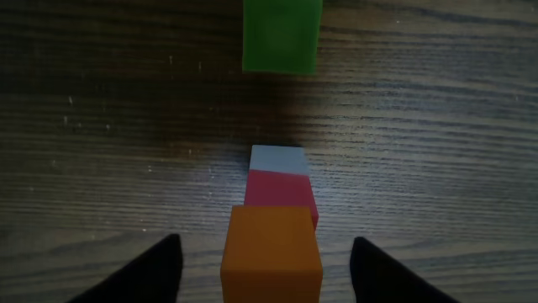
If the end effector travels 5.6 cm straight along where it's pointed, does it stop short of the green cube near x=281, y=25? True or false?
false

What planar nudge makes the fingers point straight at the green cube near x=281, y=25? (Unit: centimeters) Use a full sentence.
Relative to where the gripper currently aims, the green cube near x=281, y=25 lies 0.4 cm right and 7.2 cm up.

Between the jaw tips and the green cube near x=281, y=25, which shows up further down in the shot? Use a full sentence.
The jaw tips are further down in the shot.

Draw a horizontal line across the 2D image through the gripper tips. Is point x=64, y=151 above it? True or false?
True.

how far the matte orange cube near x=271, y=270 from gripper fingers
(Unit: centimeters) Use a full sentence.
The matte orange cube near x=271, y=270 lies roughly 2.8 cm from the fingertips.

